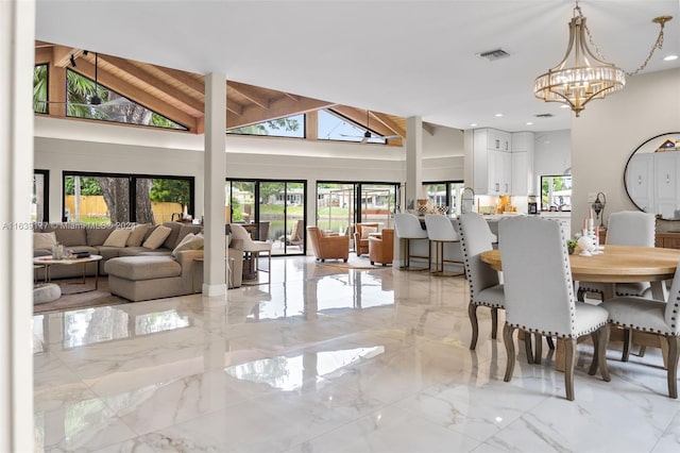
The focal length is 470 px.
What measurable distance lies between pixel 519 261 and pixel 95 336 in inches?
139

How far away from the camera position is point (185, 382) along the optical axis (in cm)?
303

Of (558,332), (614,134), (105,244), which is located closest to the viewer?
(558,332)

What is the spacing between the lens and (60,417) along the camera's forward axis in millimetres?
2514

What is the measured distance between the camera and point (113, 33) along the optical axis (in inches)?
183

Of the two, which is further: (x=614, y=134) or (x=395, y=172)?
(x=395, y=172)

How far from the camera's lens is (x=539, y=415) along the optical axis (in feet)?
8.33

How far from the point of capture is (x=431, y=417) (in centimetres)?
251

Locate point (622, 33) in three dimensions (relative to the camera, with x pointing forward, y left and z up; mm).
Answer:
(4695, -2807, 1919)

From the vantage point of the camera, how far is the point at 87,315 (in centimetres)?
492

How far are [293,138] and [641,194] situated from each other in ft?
26.1

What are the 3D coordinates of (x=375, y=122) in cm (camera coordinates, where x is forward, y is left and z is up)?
(1245, -94, 273)

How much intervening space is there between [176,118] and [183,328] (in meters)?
7.73

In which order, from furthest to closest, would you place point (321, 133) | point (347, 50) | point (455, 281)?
point (321, 133)
point (455, 281)
point (347, 50)

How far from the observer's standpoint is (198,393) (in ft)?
9.29

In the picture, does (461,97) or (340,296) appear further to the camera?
(461,97)

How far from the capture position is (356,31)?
183 inches

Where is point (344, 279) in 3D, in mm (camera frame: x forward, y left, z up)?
(7504, -76, -836)

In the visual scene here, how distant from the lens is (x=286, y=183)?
11.8 metres

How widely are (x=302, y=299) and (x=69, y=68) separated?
308 inches

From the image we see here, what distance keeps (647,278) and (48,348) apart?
14.2 ft

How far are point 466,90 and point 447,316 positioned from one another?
3626 millimetres

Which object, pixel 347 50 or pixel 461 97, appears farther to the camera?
pixel 461 97
